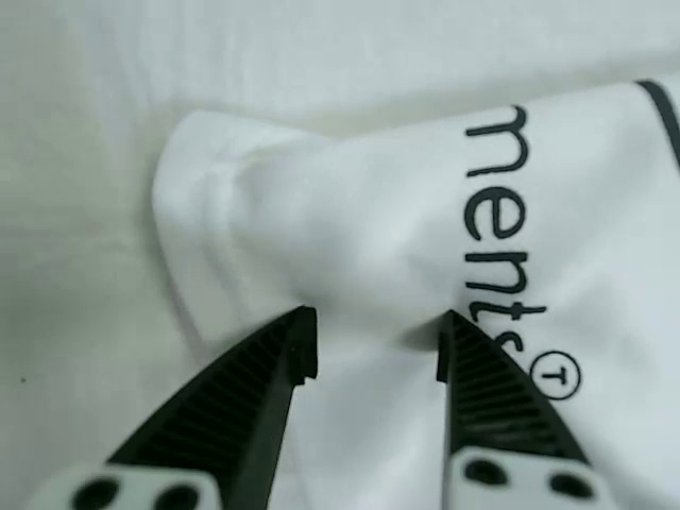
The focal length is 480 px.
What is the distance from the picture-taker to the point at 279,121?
0.117 m

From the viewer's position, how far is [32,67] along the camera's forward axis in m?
0.116

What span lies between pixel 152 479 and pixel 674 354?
0.449ft

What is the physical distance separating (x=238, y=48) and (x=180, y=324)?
0.072 m

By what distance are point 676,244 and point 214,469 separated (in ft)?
0.420

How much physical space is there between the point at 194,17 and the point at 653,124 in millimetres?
109

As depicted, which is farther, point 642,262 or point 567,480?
point 642,262

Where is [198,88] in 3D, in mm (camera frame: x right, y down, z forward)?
(-34, -40, 116)

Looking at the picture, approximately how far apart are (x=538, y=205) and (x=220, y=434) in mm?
90

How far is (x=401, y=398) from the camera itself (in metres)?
0.134

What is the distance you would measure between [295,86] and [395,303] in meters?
0.065

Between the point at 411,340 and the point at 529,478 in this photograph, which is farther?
the point at 411,340

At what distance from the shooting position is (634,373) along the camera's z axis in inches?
5.40

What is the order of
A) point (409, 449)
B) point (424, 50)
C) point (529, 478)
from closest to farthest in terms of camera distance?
point (529, 478)
point (424, 50)
point (409, 449)

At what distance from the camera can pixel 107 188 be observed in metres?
0.122

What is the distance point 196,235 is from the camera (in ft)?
0.406

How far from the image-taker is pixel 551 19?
0.360 ft

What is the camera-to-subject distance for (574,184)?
115 millimetres

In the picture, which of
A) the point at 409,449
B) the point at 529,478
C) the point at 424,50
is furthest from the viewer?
the point at 409,449

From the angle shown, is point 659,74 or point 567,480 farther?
point 659,74

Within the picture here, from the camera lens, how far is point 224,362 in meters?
0.119

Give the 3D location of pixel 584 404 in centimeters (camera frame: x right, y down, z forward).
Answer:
(7.1, 4.3, 14.0)

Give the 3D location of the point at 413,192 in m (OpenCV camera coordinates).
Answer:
(0.019, -0.016, 0.123)
